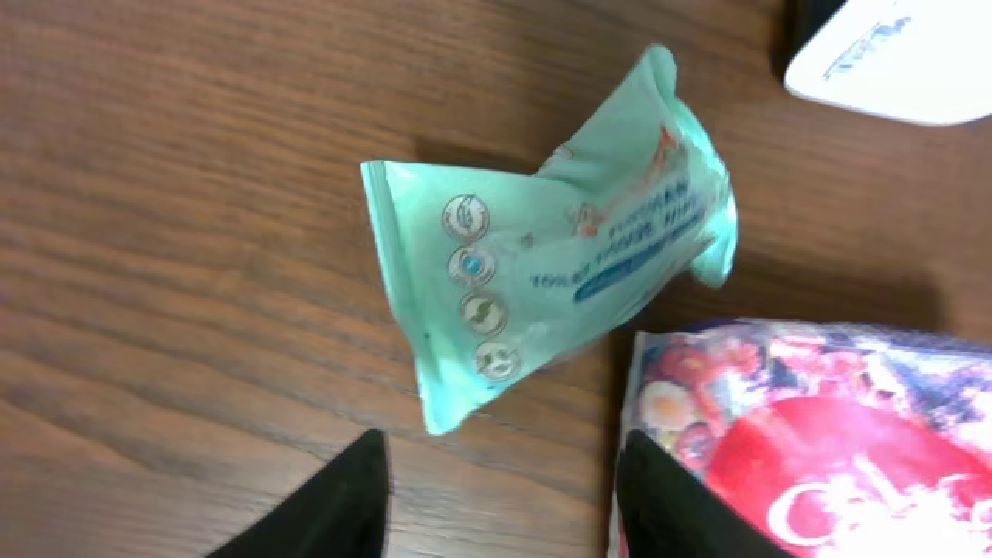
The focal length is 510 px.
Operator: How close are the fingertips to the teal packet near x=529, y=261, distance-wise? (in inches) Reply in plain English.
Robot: Straight-line range from the fingertips to the teal packet near x=529, y=261: 2.5 in.
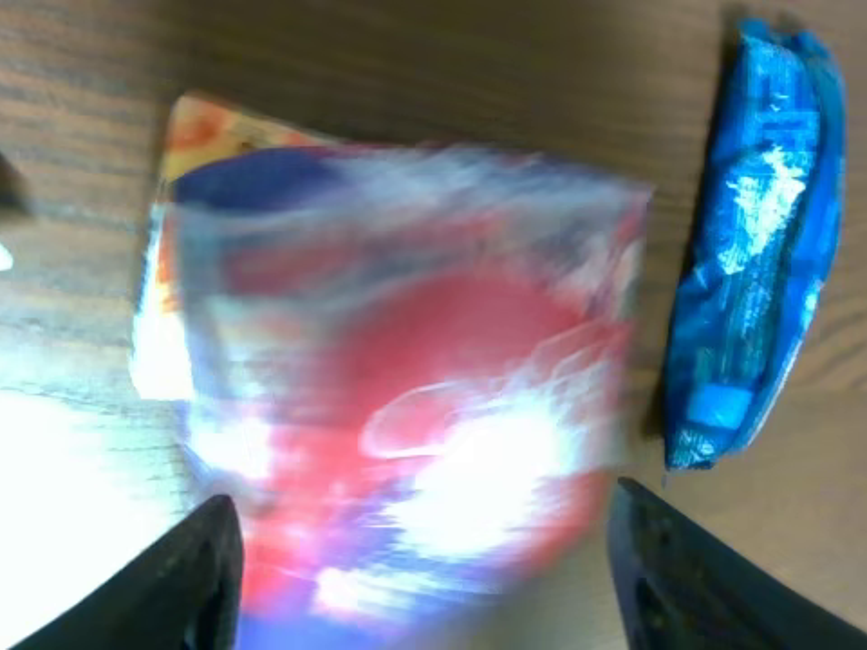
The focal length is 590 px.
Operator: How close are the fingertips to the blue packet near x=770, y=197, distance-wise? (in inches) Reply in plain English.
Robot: Straight-line range from the fingertips to the blue packet near x=770, y=197: 8.5 in.
